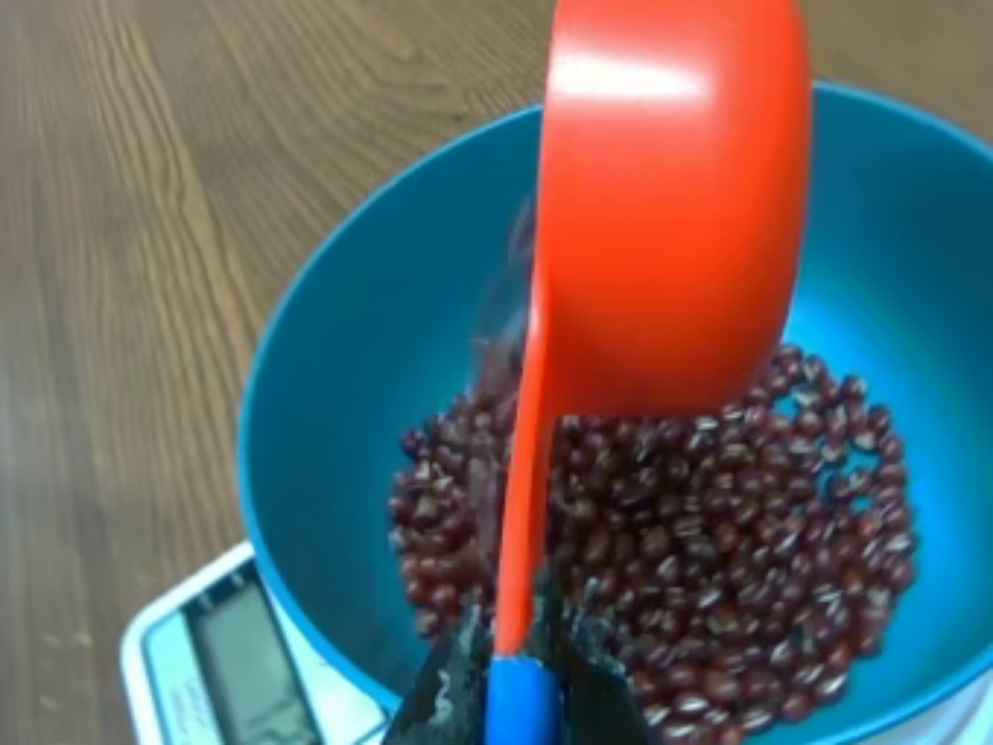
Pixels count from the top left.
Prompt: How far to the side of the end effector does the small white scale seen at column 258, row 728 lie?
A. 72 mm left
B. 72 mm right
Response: A. 72 mm left

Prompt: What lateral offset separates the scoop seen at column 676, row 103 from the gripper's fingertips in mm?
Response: 13 mm right

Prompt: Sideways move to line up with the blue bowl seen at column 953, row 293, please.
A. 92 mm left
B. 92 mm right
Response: B. 92 mm right

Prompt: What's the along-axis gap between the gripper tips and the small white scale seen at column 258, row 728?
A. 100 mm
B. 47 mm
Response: A. 100 mm

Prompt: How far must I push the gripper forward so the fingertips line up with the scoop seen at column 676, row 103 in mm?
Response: 28 mm

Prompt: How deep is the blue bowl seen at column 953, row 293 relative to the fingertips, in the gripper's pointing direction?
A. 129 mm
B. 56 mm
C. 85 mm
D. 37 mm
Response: A. 129 mm

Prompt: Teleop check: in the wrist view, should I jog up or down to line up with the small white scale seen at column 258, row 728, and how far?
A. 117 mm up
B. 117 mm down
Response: B. 117 mm down

